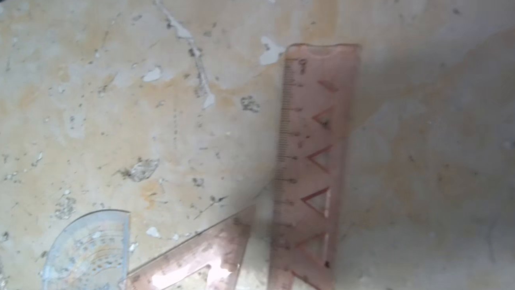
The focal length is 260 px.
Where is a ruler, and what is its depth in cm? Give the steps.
Pixel: (319, 69)
Edges: (273, 223), (337, 228)
Span in the image = sqrt((337 - 273)^2 + (228 - 223)^2) = 64 px
Physical span ≈ 2.9 cm
Depth = focal length * physical span / span in the image = 260 * 2.9 / 64 = 11.8 cm
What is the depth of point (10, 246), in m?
0.166
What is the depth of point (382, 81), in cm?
11.2
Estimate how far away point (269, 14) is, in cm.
11.9
